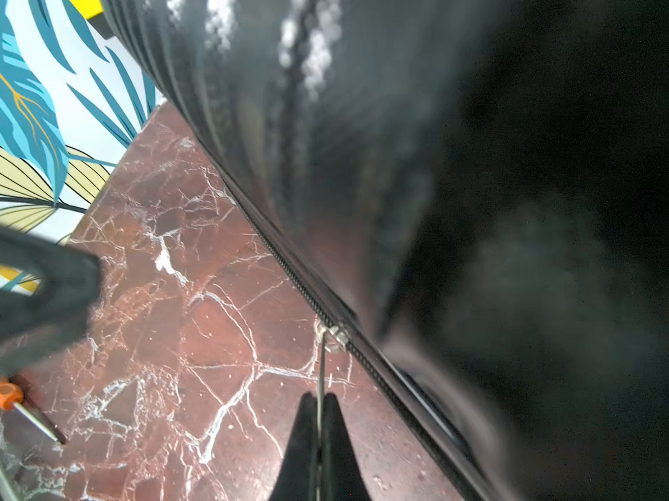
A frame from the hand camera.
Can you tell me whether point x=265, y=415 or point x=131, y=364 is closer to the camera?
=> Point x=265, y=415 is the nearer one.
Can you tell me whether point x=44, y=200 or point x=37, y=476 is closer to the camera?
=> Point x=37, y=476 is the nearer one.
Can you tell me whether point x=234, y=339 or point x=54, y=244 is closer to the camera?
=> Point x=54, y=244 is the nearer one.
distance camera point x=38, y=447
=> Looks like 0.279 metres.
Taking depth into account, what's the distance between point x=234, y=339 and point x=131, y=364?
=> Around 0.127 metres, point to point.
